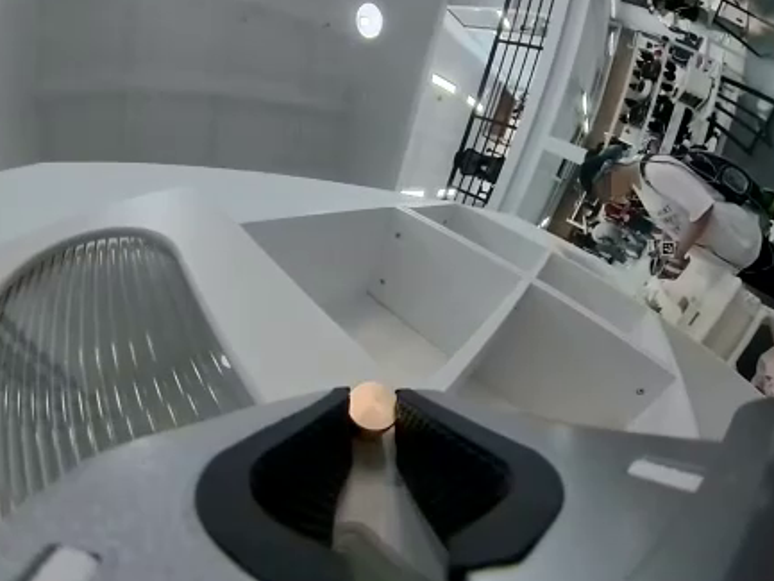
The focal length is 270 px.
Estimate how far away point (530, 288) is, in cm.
42.3
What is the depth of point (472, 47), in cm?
484.6
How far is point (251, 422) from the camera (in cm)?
5.9
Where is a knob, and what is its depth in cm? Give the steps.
Position in the image: (374, 410)
Edges: (372, 381), (372, 437)
Size in the image = 437 - 381 = 56 px
Physical size ≈ 2.0 cm
Depth = focal length × physical size / size in the image = 270 × 2.0 / 56 = 9.6 cm
